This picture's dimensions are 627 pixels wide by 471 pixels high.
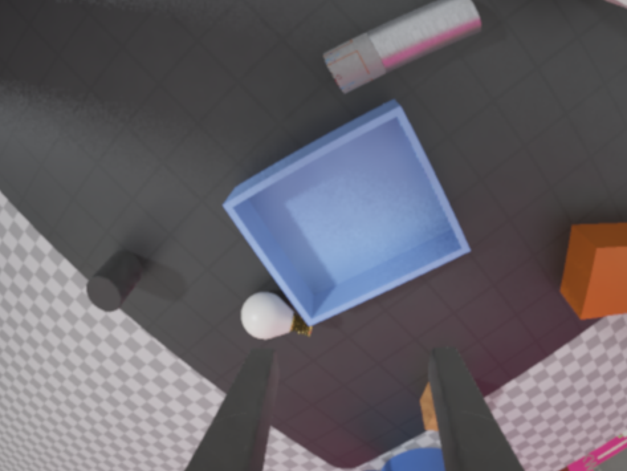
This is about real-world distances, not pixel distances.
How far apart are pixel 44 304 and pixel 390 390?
25.4cm

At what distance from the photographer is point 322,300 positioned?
0.237 m

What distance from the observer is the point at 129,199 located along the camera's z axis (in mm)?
234

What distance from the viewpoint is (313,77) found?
0.201 meters

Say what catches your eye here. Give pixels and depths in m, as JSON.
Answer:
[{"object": "tray", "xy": [349, 215], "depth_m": 0.226}, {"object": "cylinder", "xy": [114, 281], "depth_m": 0.221}, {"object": "battery", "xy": [403, 40], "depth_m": 0.171}, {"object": "block", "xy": [625, 268], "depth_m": 0.196}, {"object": "bulb", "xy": [271, 317], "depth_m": 0.231}]

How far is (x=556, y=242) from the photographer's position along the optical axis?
8.91 inches

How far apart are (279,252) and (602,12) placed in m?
0.216

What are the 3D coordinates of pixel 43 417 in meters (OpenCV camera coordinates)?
(-0.257, 0.163, 0.329)

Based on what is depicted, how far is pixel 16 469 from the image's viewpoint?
1.263 ft

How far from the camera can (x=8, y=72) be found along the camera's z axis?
0.669 ft

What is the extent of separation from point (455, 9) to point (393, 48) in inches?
1.29

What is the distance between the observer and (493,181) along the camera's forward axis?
0.215 meters

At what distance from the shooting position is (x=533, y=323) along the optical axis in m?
0.250

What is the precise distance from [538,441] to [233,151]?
0.322m

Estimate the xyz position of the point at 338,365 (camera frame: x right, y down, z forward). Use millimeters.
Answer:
(16, 84, 273)
